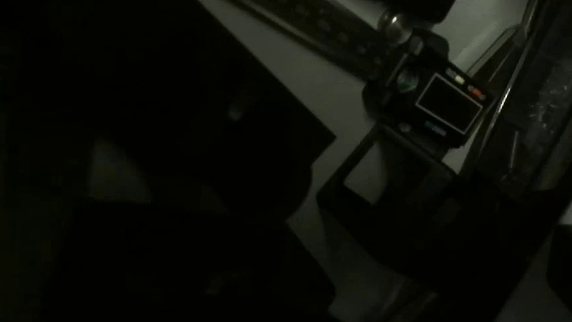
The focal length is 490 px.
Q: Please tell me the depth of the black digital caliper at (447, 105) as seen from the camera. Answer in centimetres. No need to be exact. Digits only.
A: 20
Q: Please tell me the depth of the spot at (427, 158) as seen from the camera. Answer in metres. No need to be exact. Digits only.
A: 0.21
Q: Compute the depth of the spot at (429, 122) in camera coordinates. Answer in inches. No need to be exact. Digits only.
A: 8
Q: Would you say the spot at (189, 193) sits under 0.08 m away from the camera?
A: No.
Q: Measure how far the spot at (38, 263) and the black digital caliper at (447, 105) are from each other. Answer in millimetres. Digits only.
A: 162
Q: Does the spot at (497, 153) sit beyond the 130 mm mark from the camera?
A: Yes.
